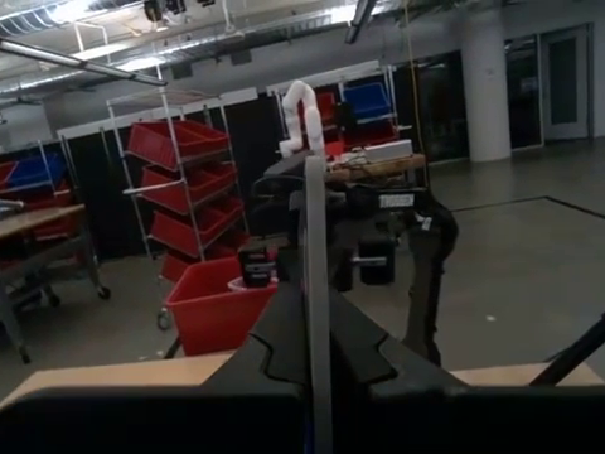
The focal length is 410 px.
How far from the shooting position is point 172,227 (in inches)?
110.42

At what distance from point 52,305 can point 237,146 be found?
2.305 m

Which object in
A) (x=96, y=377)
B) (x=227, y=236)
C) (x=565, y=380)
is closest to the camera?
(x=565, y=380)

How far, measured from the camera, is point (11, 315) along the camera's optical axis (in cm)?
271.4

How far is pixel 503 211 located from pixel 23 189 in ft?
16.349

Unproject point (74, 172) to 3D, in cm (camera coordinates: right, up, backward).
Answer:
(-258.3, 62.3, -442.2)

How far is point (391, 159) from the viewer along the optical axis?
2501 mm

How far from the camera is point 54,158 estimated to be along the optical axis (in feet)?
14.130

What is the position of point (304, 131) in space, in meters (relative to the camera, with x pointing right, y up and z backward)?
(0.005, 0.598, -2.583)

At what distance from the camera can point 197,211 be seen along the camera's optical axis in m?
2.896

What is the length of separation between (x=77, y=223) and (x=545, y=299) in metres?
3.775

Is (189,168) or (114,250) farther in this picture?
(114,250)

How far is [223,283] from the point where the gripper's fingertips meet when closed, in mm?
1526

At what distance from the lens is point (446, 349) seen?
7.208ft

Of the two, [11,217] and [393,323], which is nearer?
[393,323]

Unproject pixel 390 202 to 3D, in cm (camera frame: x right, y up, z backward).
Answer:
(14.0, 4.0, -67.7)

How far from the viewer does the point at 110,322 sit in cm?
312.4

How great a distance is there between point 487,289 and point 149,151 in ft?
7.968

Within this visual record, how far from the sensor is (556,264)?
118.21 inches

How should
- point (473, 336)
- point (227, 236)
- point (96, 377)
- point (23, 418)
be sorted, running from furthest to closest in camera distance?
point (227, 236)
point (473, 336)
point (96, 377)
point (23, 418)

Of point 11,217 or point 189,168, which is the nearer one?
point 189,168

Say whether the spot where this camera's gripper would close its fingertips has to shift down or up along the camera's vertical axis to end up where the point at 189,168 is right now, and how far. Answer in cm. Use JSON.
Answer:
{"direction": "up", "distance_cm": 44.5}

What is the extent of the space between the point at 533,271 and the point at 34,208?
14.435 ft

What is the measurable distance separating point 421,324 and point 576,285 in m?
2.384

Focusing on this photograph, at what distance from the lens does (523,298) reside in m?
2.600

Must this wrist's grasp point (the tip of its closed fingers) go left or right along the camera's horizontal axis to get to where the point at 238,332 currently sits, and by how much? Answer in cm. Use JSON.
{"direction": "left", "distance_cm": 20.7}

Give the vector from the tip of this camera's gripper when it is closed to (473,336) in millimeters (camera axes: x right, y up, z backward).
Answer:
(921, -574, -2175)
